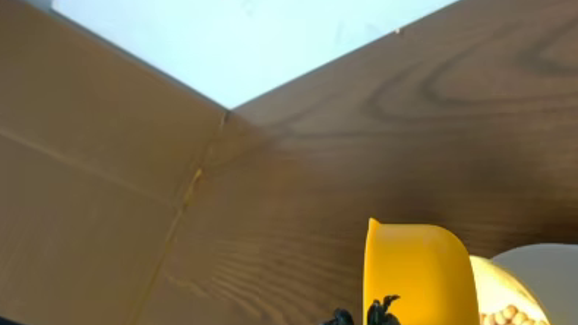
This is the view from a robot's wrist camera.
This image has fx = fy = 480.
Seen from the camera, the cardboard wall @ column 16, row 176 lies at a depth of 0.82 m.
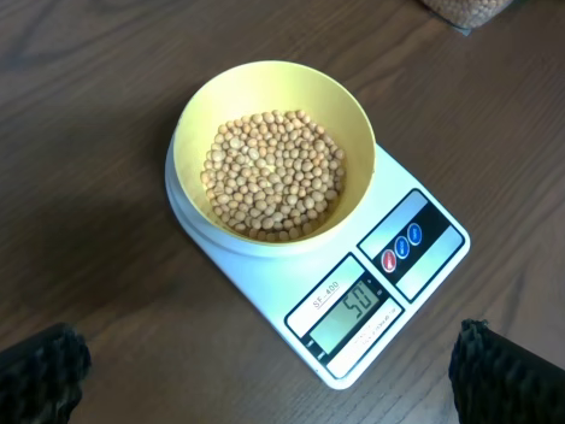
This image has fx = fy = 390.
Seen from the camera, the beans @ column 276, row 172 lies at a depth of 0.27 m.
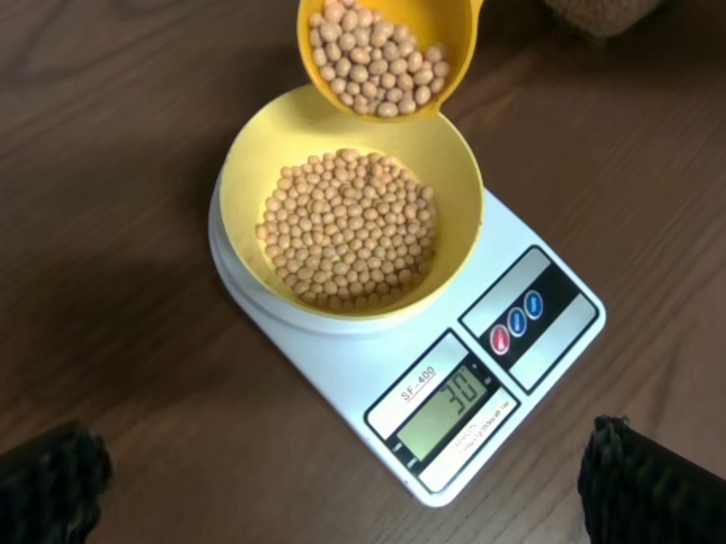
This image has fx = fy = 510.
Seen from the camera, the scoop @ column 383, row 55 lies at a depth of 0.20 m.
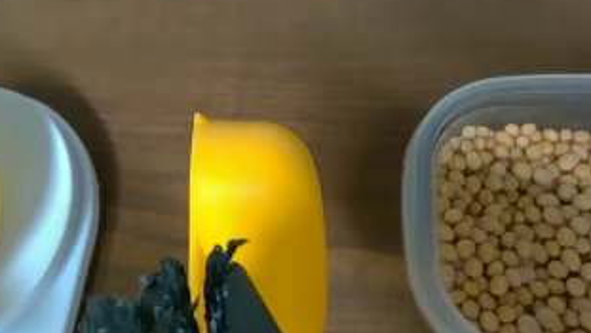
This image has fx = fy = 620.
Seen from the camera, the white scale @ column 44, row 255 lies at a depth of 0.28 m.
